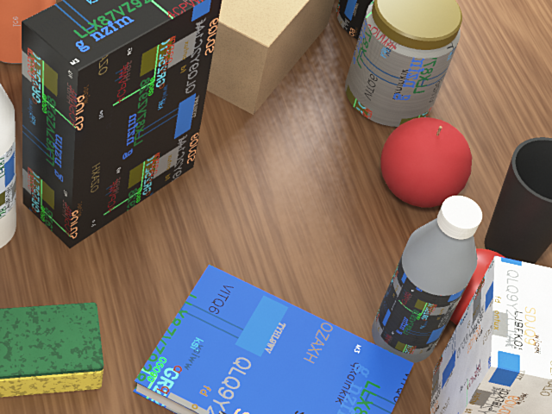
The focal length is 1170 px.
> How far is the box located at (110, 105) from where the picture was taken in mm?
~871mm
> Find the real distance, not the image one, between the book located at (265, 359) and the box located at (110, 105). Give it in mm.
~232mm
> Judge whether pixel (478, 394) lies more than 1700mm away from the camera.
No
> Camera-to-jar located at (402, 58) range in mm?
~1045mm
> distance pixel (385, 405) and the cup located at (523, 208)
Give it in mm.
~203mm
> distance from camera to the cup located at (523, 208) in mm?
~966mm
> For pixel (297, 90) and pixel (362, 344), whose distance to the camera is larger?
Pixel (297, 90)
